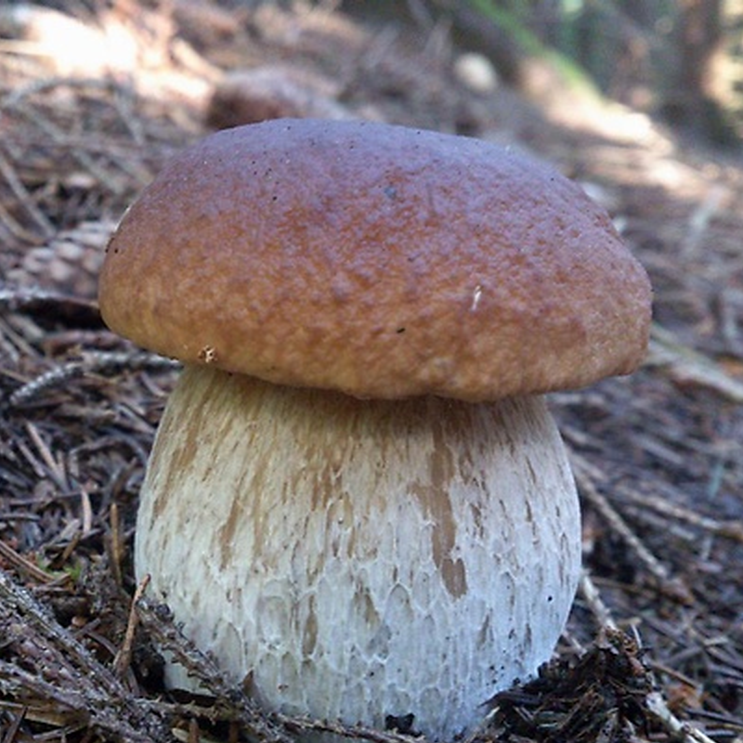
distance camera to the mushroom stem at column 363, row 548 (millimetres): 173
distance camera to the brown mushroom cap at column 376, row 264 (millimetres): 155
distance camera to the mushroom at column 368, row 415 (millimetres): 177
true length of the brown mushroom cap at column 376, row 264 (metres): 0.083
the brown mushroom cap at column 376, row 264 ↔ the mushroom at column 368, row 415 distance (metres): 0.031
